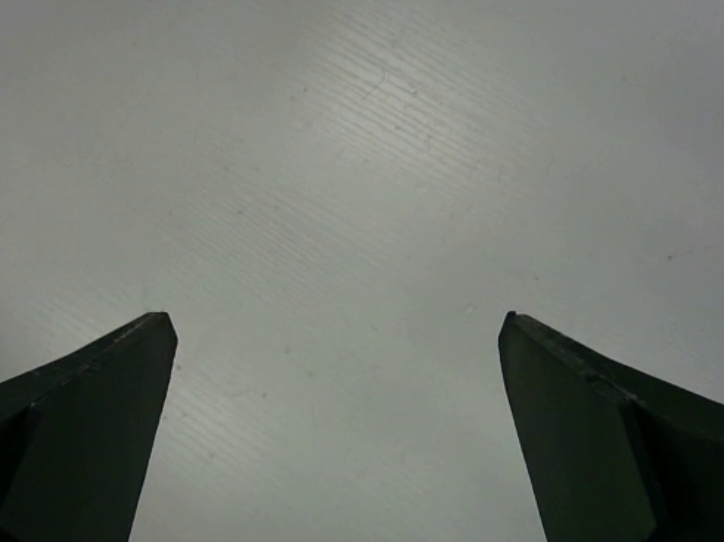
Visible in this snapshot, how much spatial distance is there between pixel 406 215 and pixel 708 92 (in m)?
0.158

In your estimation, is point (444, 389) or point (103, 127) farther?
point (103, 127)

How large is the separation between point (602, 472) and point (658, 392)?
15 millimetres

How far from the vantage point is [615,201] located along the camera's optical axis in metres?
0.286

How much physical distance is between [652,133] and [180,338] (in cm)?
26.0

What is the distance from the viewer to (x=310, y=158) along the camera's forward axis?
0.303m

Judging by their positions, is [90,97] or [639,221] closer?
[639,221]

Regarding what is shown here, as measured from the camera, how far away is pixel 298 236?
30.1cm

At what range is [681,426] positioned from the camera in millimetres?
76

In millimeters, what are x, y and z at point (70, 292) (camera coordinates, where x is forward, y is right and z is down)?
(313, -161, 12)

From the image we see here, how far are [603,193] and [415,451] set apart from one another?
156 mm

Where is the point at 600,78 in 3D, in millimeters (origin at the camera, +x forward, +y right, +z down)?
(290, 119, -96)

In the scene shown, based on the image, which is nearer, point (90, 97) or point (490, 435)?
point (490, 435)

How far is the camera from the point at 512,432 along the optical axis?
285mm

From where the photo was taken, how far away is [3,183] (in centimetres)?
32.1

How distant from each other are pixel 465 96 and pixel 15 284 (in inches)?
10.52

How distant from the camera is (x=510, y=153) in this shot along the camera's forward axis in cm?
29.3

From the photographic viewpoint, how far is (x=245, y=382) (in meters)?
0.300

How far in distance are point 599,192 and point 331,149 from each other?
135mm

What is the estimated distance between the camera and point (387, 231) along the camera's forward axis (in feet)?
0.973

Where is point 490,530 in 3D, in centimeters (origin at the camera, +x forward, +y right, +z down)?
(28.3, 6.1, 12.3)
